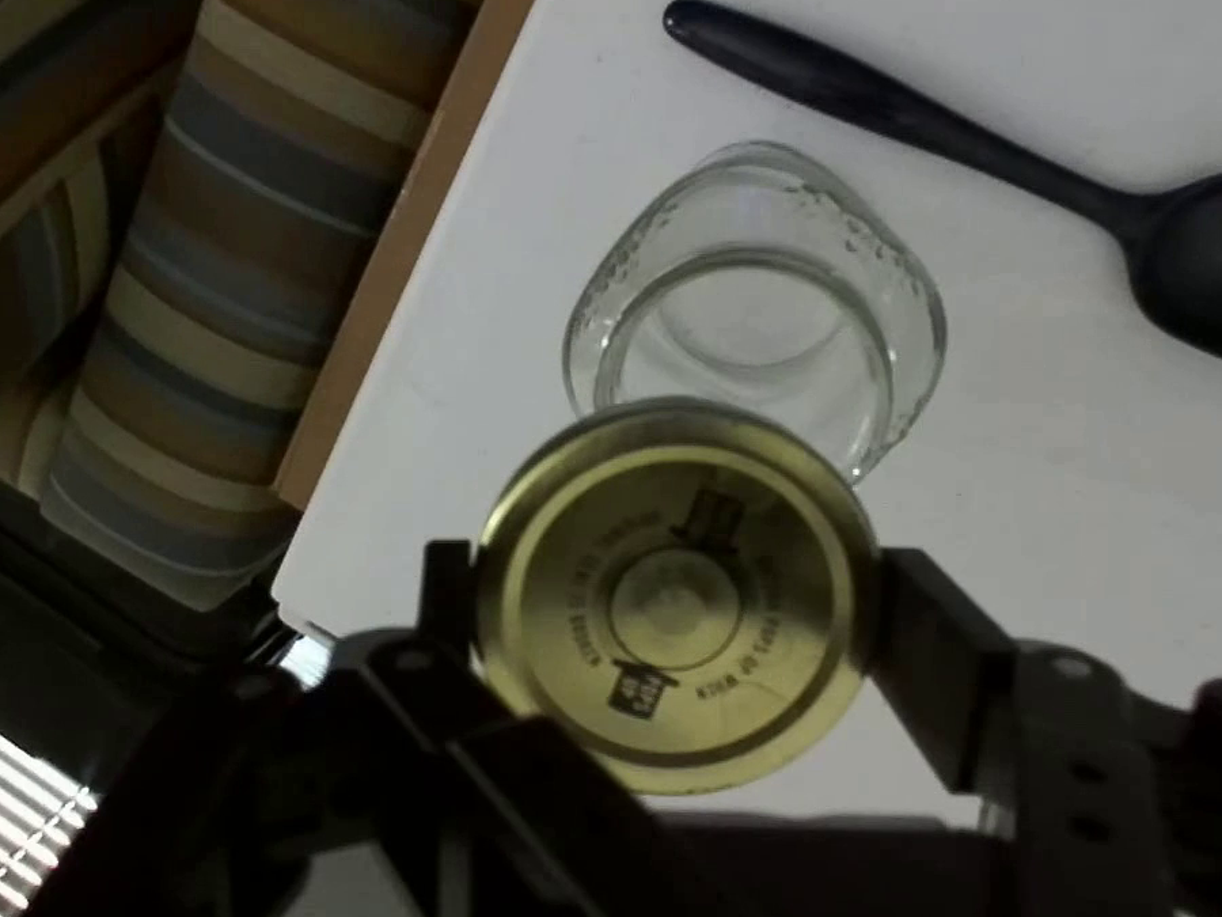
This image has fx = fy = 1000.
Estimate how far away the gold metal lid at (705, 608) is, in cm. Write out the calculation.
Physical span ≈ 6.4 cm
Edges: (512, 480), (849, 703)
Apparent span = √((849 − 512)² + (703 − 480)²) = 404 px
Distance from the camera = focal length × physical span / apparent span = 1000 × 6.4 / 404 = 15.8 cm
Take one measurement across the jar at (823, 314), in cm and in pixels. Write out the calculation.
Physical span ≈ 8.0 cm
Edges: (603, 261), (943, 344)
Apparent span = √((943 − 603)² + (344 − 261)²) = 350 px
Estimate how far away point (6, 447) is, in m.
0.558
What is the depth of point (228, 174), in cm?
44.4
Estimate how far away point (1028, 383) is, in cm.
34.9
